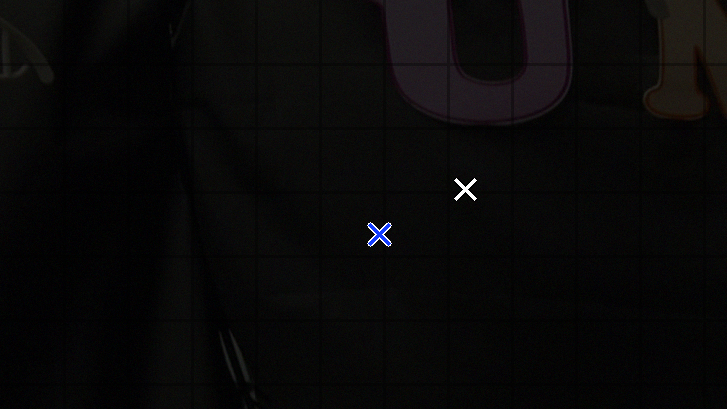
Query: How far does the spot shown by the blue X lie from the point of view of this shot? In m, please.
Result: 0.617m.
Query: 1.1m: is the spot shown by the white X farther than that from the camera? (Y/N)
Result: N.
